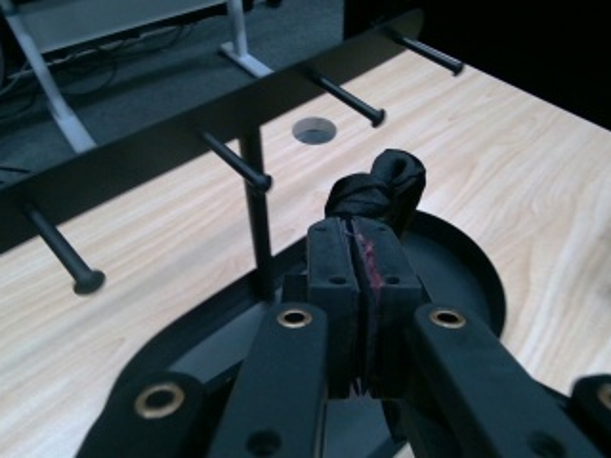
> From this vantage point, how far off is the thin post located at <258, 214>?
Somewhere near 0.239 m.
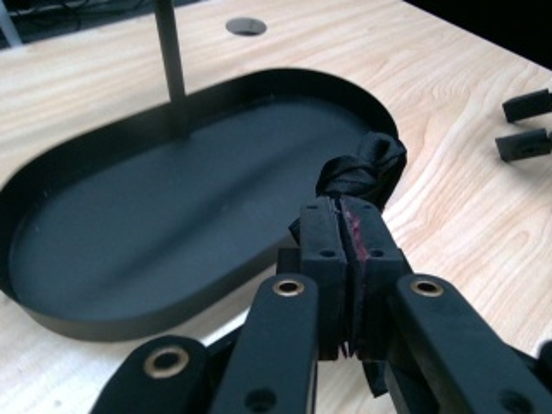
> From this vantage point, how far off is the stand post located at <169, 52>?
Somewhere near 0.252 m.
